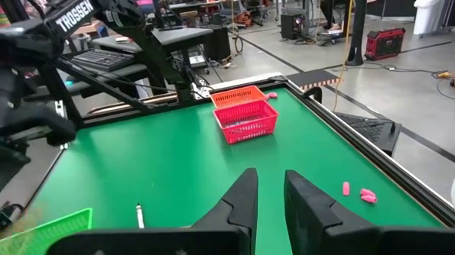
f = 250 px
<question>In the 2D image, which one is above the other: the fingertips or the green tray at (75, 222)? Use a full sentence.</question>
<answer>The fingertips appear above the green tray at (75, 222) in the 2D image.</answer>
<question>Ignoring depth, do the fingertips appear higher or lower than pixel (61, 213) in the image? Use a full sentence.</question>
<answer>The fingertips are higher in the image.</answer>
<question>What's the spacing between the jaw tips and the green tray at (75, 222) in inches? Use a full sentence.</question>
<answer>Measured from the fingertips, the green tray is 17.5 inches away.</answer>
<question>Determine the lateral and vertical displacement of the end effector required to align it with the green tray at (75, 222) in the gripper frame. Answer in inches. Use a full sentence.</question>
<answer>The sideways and vertical offset from the gripper's axis to the green tray at (75, 222) is 11.8 inches to the left and 8.7 inches down.</answer>
